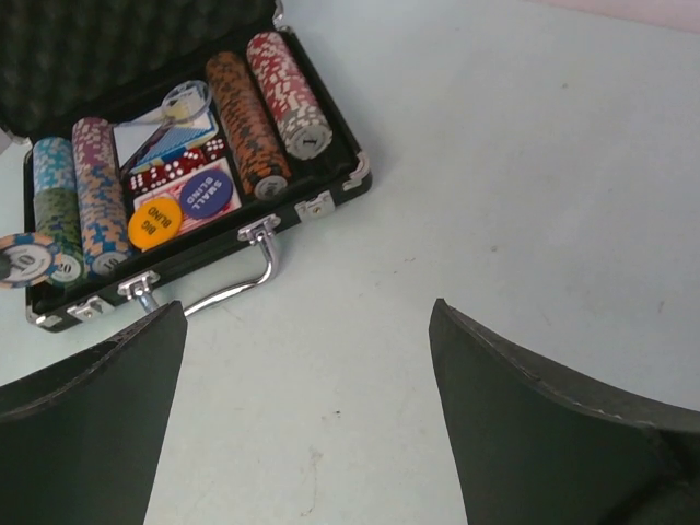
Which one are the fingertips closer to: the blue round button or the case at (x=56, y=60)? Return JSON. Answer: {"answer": "blue round button"}
